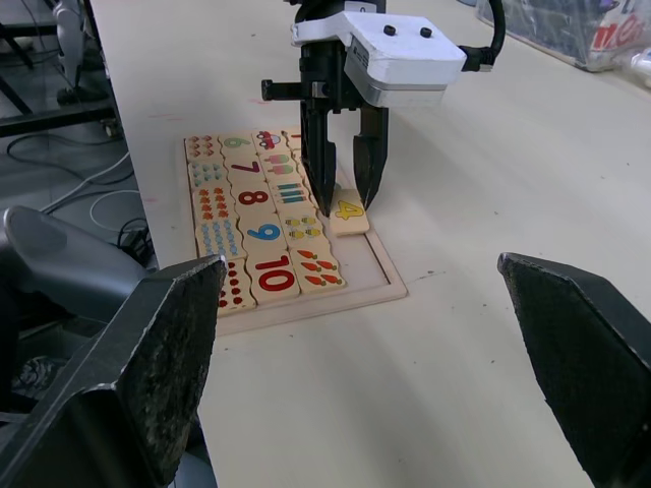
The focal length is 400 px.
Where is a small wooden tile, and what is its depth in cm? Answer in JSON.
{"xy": [272, 273], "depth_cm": 24.1}
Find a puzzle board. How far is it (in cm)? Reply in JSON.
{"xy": [292, 271], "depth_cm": 24.5}
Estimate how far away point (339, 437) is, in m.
0.18
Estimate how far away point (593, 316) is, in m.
0.07
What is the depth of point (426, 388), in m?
0.20
